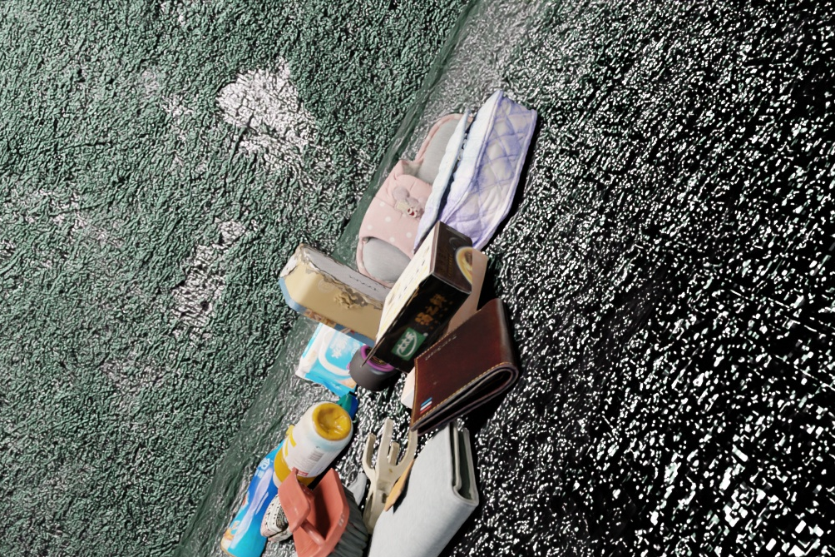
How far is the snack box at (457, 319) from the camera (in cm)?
75.9
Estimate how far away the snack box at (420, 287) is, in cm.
72.9
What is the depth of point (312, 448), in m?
1.003
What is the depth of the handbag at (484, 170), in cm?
86.3
